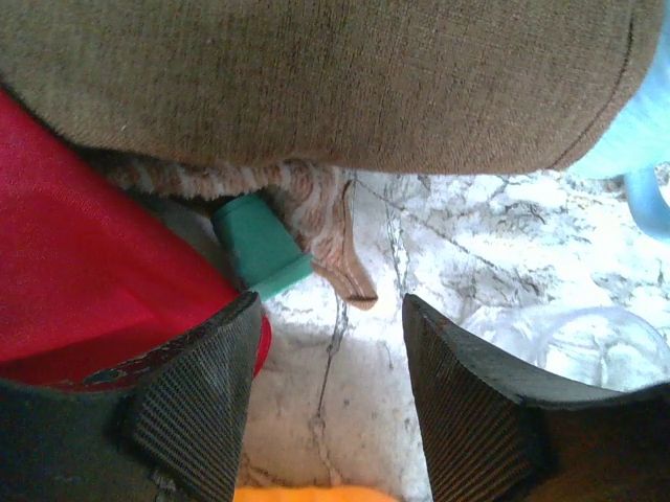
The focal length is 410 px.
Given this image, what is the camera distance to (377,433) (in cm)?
20.5

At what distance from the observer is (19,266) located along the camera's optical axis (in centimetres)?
11.9

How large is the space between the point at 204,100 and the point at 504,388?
9.3 cm

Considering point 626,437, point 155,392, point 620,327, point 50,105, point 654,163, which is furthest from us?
point 620,327

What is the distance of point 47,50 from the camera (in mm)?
97

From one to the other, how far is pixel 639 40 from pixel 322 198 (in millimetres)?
116

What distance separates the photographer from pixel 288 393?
198 millimetres

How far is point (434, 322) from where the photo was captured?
0.11m

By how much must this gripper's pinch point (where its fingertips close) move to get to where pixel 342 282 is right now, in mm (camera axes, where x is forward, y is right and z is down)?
(49, 10, -3)

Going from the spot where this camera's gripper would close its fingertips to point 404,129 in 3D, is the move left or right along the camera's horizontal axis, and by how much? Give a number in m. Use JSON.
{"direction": "right", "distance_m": 0.027}

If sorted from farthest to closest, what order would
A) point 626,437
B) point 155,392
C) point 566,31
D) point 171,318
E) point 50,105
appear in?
point 171,318 > point 566,31 > point 50,105 > point 155,392 > point 626,437

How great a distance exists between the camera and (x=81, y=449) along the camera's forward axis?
4.9 cm

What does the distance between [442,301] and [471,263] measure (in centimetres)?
2.5

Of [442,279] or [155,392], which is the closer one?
[155,392]

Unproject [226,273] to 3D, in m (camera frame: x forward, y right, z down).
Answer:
(0.193, -0.051, 0.010)

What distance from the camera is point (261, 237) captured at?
0.17 m

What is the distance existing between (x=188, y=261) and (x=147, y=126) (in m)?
0.06

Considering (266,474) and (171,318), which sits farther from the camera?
(266,474)

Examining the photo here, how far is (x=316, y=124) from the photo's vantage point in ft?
0.37

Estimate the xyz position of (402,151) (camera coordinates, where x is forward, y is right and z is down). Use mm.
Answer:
(126, 21, -31)

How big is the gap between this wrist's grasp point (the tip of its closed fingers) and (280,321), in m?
0.05

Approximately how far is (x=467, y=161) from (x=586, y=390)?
3.41 inches

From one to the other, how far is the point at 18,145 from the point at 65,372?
108 millimetres

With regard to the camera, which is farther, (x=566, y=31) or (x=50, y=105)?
(x=566, y=31)

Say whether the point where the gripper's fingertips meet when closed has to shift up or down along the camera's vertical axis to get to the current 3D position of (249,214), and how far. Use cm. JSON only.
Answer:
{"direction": "up", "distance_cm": 3.4}

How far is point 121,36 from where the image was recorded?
3.93 inches

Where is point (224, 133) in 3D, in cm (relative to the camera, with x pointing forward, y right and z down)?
(10.6, -2.9, -3.1)
